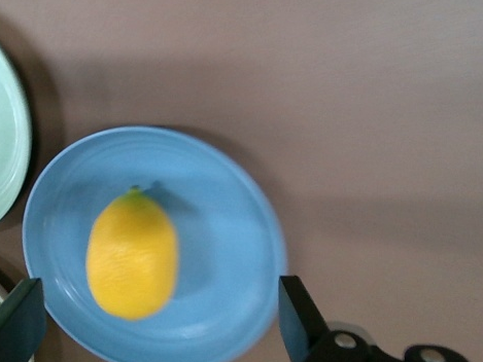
What would the lemon measure tip to tip? Round it. Don't use digits.
=> nine centimetres
Tell me how far it is between the blue plate located at (217, 196) and the lemon located at (131, 254). Round it. Don't use digits.
=> seven centimetres
would the lemon be more than 8.1 centimetres across
=> no
